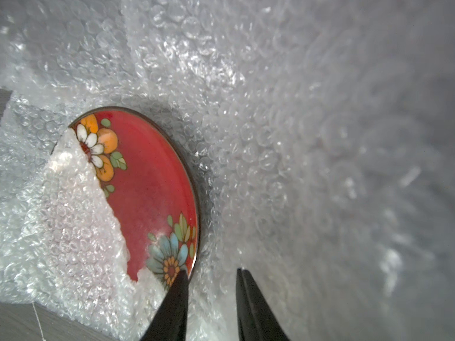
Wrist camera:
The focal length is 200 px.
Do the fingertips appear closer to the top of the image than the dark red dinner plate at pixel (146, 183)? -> no
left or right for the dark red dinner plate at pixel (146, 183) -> left
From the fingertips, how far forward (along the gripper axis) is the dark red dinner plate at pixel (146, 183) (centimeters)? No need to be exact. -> 7
